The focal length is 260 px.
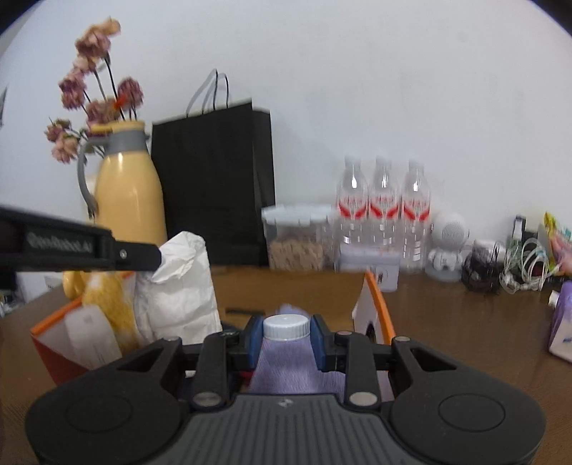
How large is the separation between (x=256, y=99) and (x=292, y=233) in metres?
0.325

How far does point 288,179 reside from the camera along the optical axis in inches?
21.74

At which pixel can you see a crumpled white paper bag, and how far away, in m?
(179, 286), 0.191 m

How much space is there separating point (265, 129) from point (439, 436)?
0.531 meters

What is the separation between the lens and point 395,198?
18.50 inches

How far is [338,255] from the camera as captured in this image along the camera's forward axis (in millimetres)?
464

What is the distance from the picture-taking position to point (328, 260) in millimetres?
463

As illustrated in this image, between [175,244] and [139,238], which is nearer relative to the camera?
[175,244]

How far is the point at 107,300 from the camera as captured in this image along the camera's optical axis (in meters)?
0.226

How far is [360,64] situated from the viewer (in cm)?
43.6

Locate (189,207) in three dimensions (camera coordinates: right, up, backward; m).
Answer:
(-0.195, 0.102, -0.504)

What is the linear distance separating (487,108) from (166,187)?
28.74 inches

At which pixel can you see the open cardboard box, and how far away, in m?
(286,290), 0.345 m

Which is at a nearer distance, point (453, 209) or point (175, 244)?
point (175, 244)

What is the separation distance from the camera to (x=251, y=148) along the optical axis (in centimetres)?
42.8

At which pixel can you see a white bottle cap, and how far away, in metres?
(286,326), 0.126 metres

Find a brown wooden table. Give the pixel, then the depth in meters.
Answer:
(465, 315), 0.332 meters

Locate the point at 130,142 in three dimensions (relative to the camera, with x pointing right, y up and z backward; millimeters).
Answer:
(-274, 204, -376)

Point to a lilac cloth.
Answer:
[297,372]

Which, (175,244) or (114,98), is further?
(114,98)

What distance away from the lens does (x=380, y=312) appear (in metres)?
0.229

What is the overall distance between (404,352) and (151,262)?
15.7 cm
